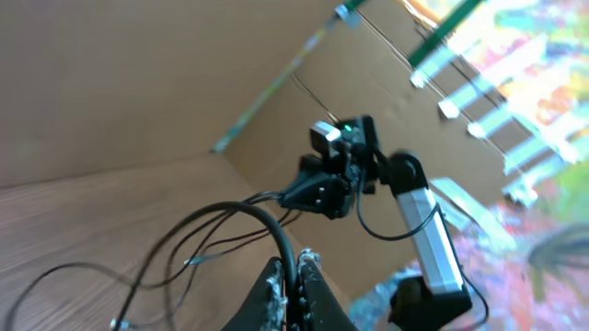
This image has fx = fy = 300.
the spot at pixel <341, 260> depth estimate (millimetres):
1162
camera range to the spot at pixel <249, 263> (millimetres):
911
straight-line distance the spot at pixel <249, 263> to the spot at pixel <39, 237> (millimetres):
520
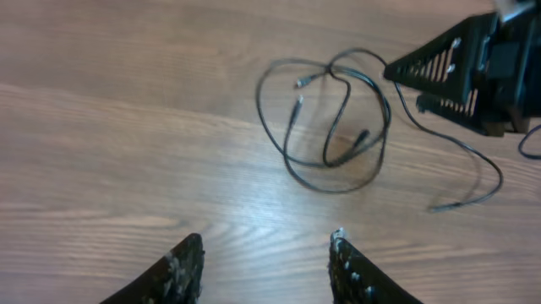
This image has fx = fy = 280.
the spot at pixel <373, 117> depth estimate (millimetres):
477
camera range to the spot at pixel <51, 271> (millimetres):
343
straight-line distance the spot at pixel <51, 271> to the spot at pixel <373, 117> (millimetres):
518
